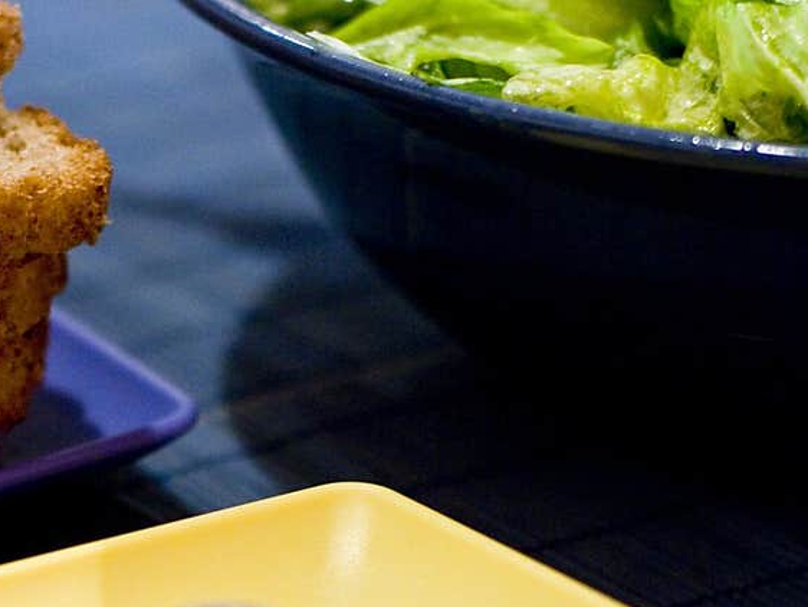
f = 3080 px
[request] With the surface at column 518, row 600 as zero, what's the depth of the surface at column 754, row 361? (in mm)
[reply] Just about 65 millimetres.
[request] Length of the straight line joining the lettuce leaf seen at column 463, row 32 and the surface at column 219, row 337? (in mm)
[reply] Around 73 millimetres.
[request] Do you think the surface at column 641, row 154 or the surface at column 219, row 337 is closer to the camera?
[reply] The surface at column 641, row 154, it seems.
[request] Any idea how far the surface at column 518, row 600 is from the surface at column 754, row 361? (in mm)
[reply] Close to 86 millimetres.
[request] I want to know how far the lettuce leaf seen at column 463, row 32 is from the camera. (in mm)
[reply] Estimated at 493 millimetres.
